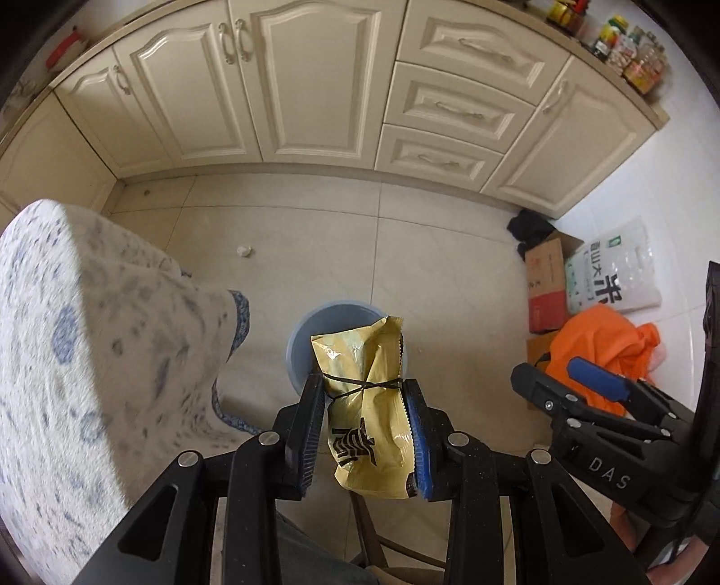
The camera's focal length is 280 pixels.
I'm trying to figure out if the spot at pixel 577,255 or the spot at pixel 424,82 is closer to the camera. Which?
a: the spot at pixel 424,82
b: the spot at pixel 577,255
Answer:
a
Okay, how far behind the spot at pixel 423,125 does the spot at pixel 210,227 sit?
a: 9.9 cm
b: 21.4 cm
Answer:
b
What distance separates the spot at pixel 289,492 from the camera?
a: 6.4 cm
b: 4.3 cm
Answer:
a
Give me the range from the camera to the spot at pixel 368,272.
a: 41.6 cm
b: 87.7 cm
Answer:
b
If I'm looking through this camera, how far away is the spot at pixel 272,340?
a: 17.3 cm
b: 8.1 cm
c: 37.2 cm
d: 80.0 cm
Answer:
d
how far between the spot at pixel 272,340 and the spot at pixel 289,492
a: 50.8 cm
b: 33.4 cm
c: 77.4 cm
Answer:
c
